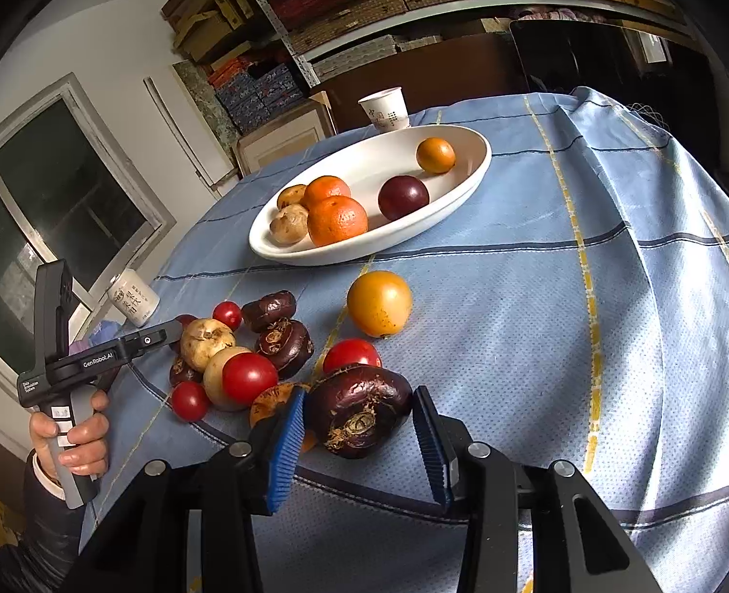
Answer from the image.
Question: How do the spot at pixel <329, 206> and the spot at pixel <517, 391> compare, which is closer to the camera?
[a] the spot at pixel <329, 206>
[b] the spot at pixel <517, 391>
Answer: [b]

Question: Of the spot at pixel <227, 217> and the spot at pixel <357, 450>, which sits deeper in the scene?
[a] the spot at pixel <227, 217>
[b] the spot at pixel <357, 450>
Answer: [a]

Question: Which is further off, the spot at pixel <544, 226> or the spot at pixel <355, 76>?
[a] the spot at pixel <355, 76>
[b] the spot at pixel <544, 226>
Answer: [a]

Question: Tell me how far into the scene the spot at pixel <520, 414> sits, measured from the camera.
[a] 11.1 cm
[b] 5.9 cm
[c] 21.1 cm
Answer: [a]

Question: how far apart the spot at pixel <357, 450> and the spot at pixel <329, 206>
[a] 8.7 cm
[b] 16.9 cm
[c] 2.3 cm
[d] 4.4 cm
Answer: [b]

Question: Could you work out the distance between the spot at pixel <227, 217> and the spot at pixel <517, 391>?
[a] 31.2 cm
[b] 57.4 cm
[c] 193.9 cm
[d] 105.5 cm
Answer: [b]

